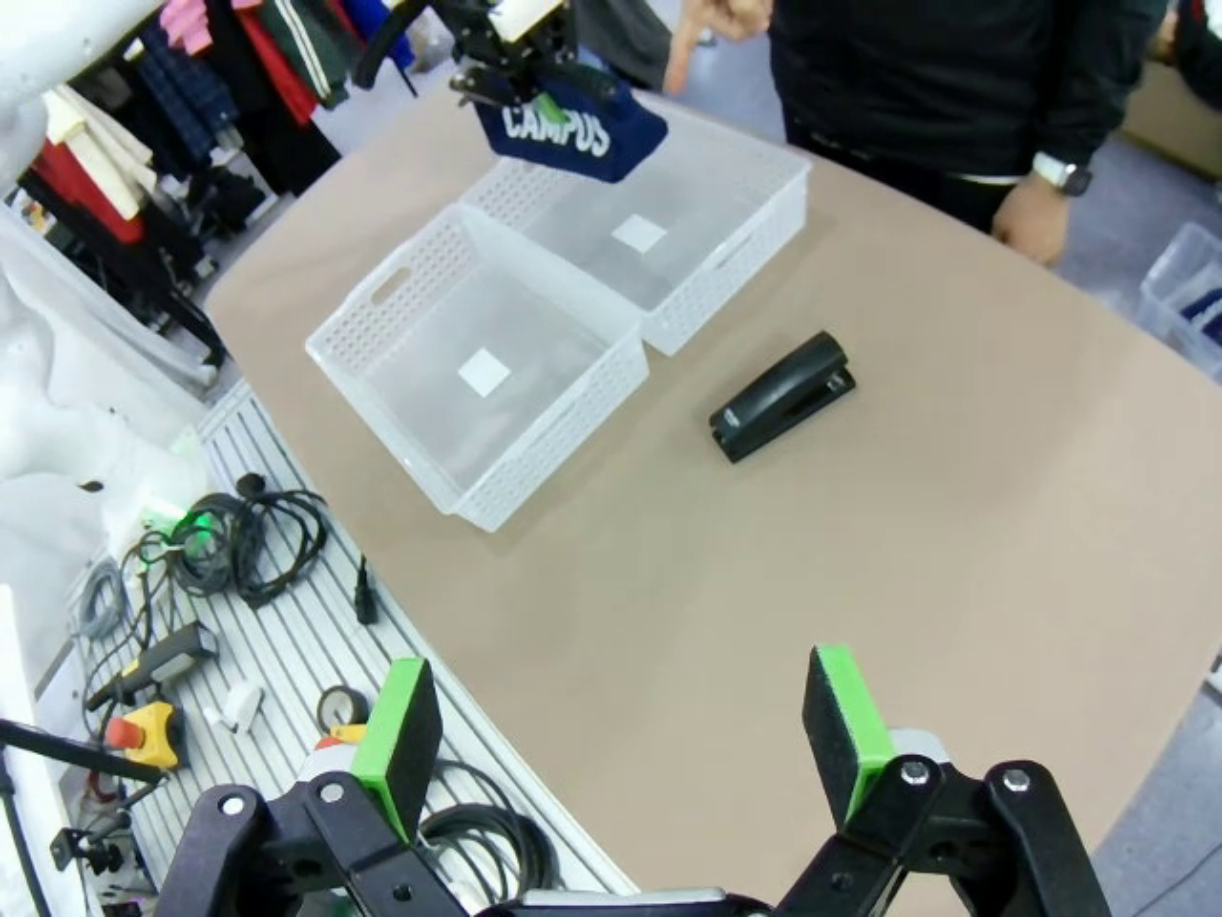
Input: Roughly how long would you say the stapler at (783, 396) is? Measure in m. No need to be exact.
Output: 0.12 metres
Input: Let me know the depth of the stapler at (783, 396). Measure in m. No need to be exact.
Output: 0.50 metres
